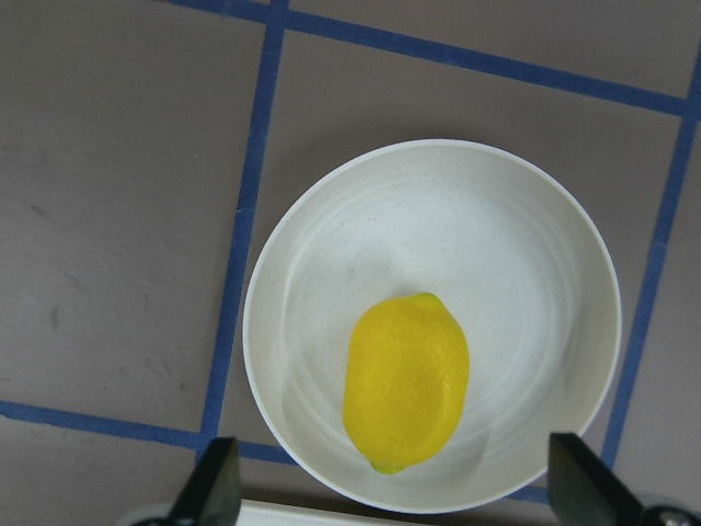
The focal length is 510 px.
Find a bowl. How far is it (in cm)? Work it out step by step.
Position in the image: (461, 221)
Opposite edges: (298, 462), (564, 189)
Span in pixels = √((564 - 298)² + (462 - 189)²) = 381 px
True span ≈ 19.8 cm
Depth = focal length · true span / span in pixels = 510 · 19.8 / 381 = 26.5 cm
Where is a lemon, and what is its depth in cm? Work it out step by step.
Position in the image: (408, 373)
Opposite edges: (399, 470), (414, 295)
Span in pixels = √((414 - 399)² + (470 - 295)²) = 176 px
True span ≈ 8.7 cm
Depth = focal length · true span / span in pixels = 510 · 8.7 / 176 = 25.2 cm
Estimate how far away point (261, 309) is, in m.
0.27
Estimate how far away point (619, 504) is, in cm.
11.0
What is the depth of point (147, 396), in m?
0.29
